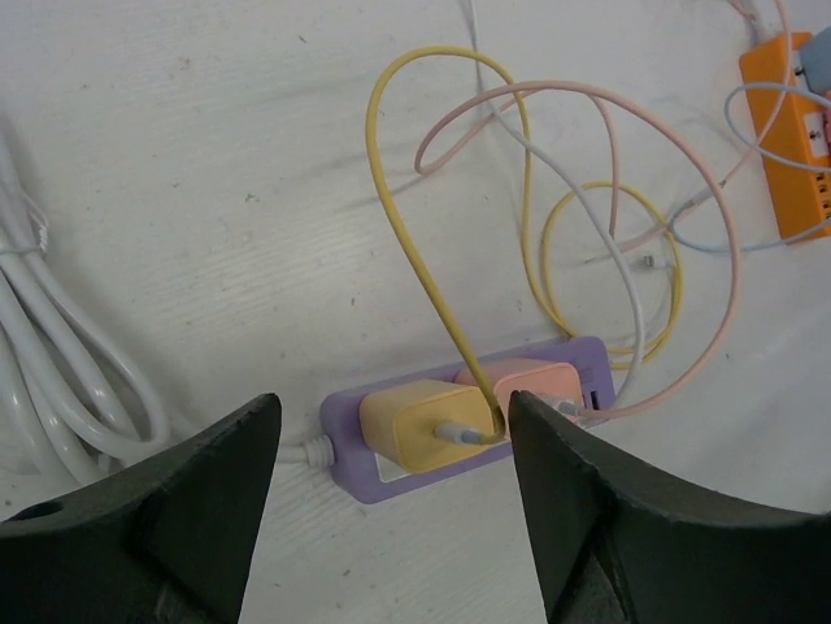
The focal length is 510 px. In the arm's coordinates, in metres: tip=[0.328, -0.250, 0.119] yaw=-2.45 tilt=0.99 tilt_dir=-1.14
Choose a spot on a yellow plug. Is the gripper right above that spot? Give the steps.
Yellow plug: at (403, 416)
Where the gripper would land: (321, 385)
Error right in the picture ≈ 0.016 m
Error up in the picture ≈ -0.009 m
Picture right, in the arm's axes = (cos(yaw), sin(yaw)) = (cos(-2.45), sin(-2.45)) = (-0.770, -0.638)
Picture up, in the arm's axes = (-sin(yaw), cos(yaw)) = (0.638, -0.770)
Move = error right × picture right + error up × picture up = 0.016 × (-0.770, -0.638) + (-0.009) × (0.638, -0.770) = (-0.018, -0.003) m
Target = tip + move = (0.328, -0.250) + (-0.018, -0.003) = (0.310, -0.253) m
Distance to move = √((-0.018)² + (-0.003)²) = 0.018 m
Lined up (within 0.02 m)? 0.018 < 0.02, so yes
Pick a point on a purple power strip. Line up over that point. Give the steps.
Purple power strip: at (356, 471)
Where the gripper would land: (321, 385)
Error right in the picture ≈ 0.011 m
Error up in the picture ≈ -0.037 m
Picture right, in the arm's axes = (cos(yaw), sin(yaw)) = (cos(-2.45), sin(-2.45)) = (-0.770, -0.638)
Picture up, in the arm's axes = (-sin(yaw), cos(yaw)) = (0.638, -0.770)
Move = error right × picture right + error up × picture up = 0.011 × (-0.770, -0.638) + (-0.037) × (0.638, -0.770) = (-0.032, 0.021) m
Target = tip + move = (0.328, -0.250) + (-0.032, 0.021) = (0.296, -0.229) m
Distance to move = √((-0.032)² + 0.021²) = 0.038 m
Lined up before the move (within 0.02 m)? 0.038 ≥ 0.02, so no
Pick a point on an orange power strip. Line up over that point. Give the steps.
Orange power strip: at (800, 194)
Where the gripper would land: (321, 385)
Error right in the picture ≈ 0.364 m
Error up in the picture ≈ 0.142 m
Picture right, in the arm's axes = (cos(yaw), sin(yaw)) = (cos(-2.45), sin(-2.45)) = (-0.770, -0.638)
Picture up, in the arm's axes = (-sin(yaw), cos(yaw)) = (0.638, -0.770)
Move = error right × picture right + error up × picture up = 0.364 × (-0.770, -0.638) + 0.142 × (0.638, -0.770) = (-0.190, -0.342) m
Target = tip + move = (0.328, -0.250) + (-0.190, -0.342) = (0.138, -0.592) m
Distance to move = √((-0.190)² + (-0.342)²) = 0.391 m
Lined up before the move (within 0.02 m)? 0.391 ≥ 0.02, so no
